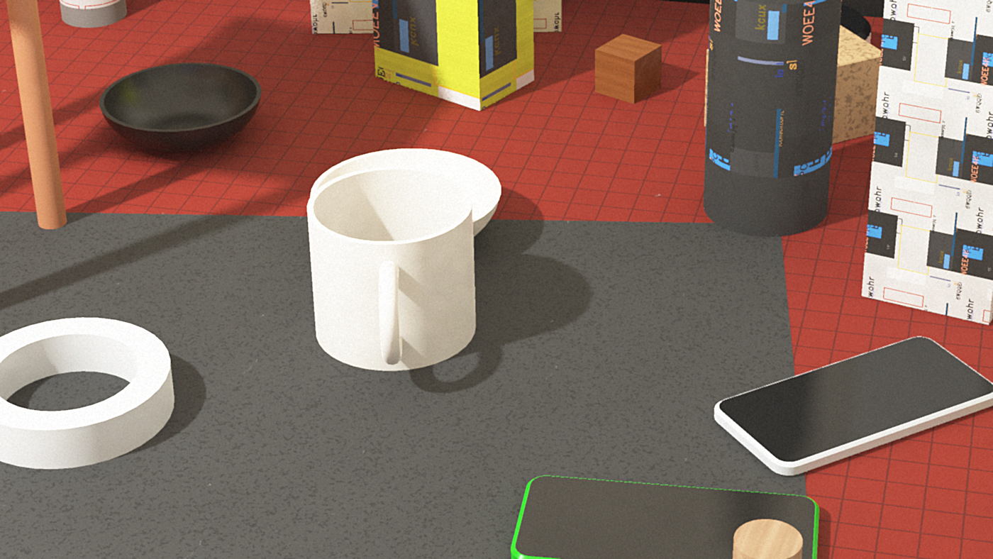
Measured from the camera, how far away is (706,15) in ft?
5.152

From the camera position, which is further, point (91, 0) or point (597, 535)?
point (91, 0)

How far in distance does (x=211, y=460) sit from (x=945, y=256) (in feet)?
1.372

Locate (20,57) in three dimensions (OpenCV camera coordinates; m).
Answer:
(-0.279, -0.130, 1.247)

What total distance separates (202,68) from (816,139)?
0.433 m

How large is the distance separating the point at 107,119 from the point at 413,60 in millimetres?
216

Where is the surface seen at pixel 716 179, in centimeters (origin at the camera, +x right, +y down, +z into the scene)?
(13.2, -6.0, 128.0)

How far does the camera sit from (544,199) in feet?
4.350

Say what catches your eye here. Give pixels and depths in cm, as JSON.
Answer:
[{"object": "mug", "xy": [392, 280], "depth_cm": 110.6}, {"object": "phone", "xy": [854, 405], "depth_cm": 110.5}]

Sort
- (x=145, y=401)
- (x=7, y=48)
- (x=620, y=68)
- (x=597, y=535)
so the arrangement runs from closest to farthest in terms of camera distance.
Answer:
1. (x=597, y=535)
2. (x=145, y=401)
3. (x=620, y=68)
4. (x=7, y=48)

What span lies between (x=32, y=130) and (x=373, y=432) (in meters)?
0.317

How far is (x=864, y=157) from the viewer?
53.83 inches

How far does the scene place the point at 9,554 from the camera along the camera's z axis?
1.022 m

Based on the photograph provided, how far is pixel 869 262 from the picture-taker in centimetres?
120.3

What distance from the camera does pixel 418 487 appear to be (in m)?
1.063

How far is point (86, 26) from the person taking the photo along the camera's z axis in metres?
1.572

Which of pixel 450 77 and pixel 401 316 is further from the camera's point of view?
pixel 450 77

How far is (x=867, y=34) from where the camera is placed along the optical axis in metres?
1.457
